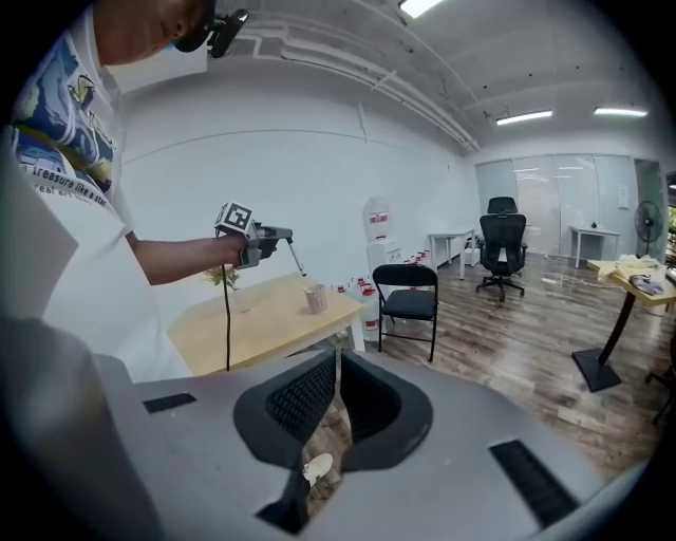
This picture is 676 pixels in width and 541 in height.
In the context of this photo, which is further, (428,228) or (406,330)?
(428,228)

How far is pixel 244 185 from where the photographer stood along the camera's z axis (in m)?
1.141

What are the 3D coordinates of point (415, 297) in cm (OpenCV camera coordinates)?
(65.4, 22.2, 127.9)

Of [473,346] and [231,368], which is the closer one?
[231,368]

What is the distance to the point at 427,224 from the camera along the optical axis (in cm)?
245.4

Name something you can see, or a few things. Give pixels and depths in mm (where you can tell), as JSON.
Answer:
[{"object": "thin dark pen", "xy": [297, 258]}, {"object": "small pen holder", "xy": [316, 300], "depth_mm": 617}, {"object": "wooden table", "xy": [264, 321], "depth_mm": 631}, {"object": "black folding chair", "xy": [411, 297], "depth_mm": 1295}]

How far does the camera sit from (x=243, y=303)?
0.768 meters

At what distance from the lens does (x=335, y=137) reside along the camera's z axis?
1473mm

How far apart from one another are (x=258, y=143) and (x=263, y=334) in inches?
62.07

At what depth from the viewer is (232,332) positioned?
1.898 ft

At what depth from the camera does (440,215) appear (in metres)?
2.679

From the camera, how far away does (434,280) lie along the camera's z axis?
911 mm

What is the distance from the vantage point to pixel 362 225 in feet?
5.867

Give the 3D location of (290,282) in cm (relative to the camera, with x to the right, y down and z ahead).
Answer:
(-35.6, 8.3, 115.1)

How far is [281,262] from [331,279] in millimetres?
542

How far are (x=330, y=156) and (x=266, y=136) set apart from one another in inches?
26.22

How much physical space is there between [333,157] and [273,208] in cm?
86.8

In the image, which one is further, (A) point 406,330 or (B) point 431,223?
(B) point 431,223
